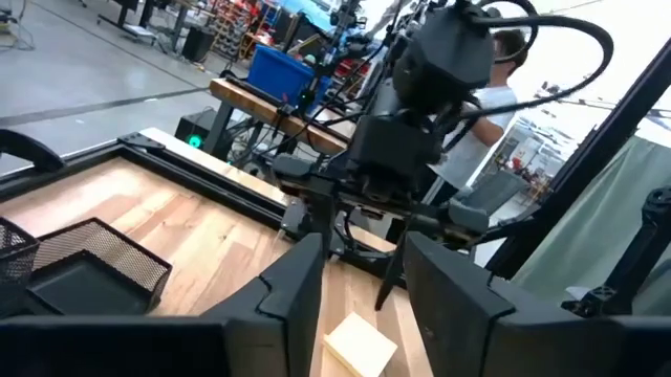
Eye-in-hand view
The left/right displacement of the organizer at column 19, row 245 relative to the tool tip is 239 millimetres left.
The forward distance from the fingertips along the gripper's axis to the organizer at column 19, row 245 is 116 millimetres.
